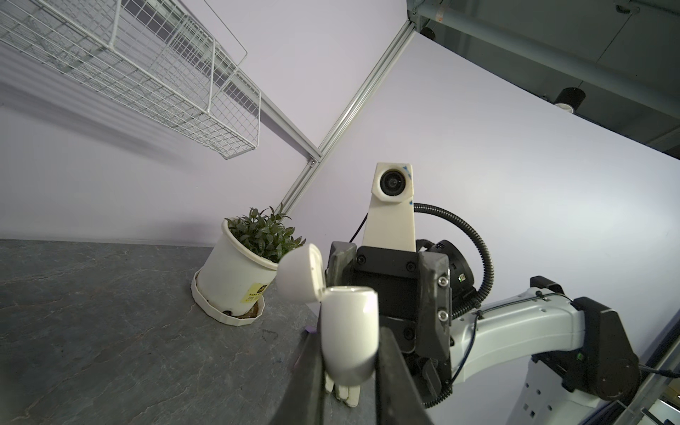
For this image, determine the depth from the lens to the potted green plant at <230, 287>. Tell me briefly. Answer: About 46.8 centimetres.
